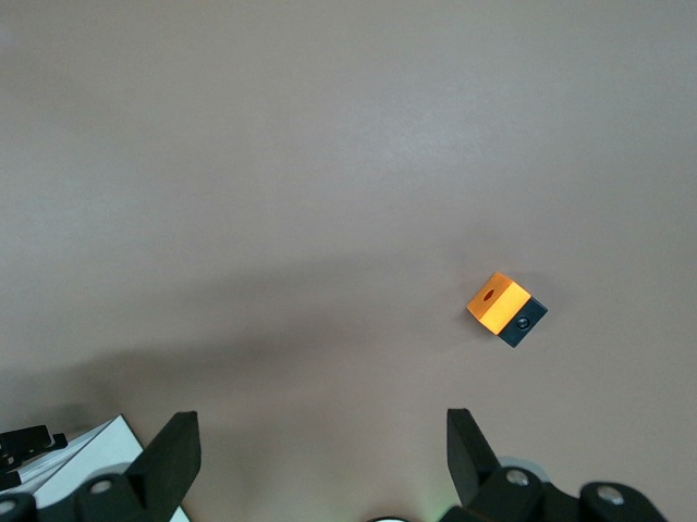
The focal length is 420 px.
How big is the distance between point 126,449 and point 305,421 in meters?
0.28

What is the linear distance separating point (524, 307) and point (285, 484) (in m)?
0.48

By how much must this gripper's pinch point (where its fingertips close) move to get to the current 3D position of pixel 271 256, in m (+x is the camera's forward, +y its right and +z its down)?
(0.475, -0.109, -0.070)

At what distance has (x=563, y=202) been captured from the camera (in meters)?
0.61

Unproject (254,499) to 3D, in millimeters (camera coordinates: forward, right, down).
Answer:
(711, -165, 404)

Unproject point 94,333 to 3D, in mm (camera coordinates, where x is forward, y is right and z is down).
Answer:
(665, -409, 113)

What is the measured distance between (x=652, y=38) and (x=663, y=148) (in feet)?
0.49

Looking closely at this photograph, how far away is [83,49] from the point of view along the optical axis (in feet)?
1.95

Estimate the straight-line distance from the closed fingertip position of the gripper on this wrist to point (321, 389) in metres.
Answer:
0.53

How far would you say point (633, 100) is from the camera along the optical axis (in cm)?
58.9

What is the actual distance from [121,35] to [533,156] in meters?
0.61

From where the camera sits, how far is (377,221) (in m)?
0.63

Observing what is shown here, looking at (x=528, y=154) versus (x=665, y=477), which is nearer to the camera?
(x=528, y=154)

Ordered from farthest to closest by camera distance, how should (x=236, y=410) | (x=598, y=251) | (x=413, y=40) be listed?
1. (x=236, y=410)
2. (x=598, y=251)
3. (x=413, y=40)

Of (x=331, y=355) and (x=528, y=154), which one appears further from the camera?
(x=331, y=355)

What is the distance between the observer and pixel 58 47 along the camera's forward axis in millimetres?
594

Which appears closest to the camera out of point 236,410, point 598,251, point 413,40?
point 413,40

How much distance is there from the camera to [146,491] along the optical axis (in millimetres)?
113

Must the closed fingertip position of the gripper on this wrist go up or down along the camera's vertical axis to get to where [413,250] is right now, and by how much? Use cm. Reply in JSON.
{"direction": "up", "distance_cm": 7.8}

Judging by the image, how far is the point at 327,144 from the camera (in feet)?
2.00

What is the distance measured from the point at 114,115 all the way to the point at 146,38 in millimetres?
118

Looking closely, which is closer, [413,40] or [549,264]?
[413,40]

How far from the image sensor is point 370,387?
26.45 inches

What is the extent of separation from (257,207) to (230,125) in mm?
123

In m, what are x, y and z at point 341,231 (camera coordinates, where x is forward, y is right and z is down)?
(0.631, -0.015, -0.047)

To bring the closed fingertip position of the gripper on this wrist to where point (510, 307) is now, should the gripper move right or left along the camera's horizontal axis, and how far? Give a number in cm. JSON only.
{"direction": "right", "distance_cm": 22.5}

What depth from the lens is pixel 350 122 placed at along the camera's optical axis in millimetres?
604
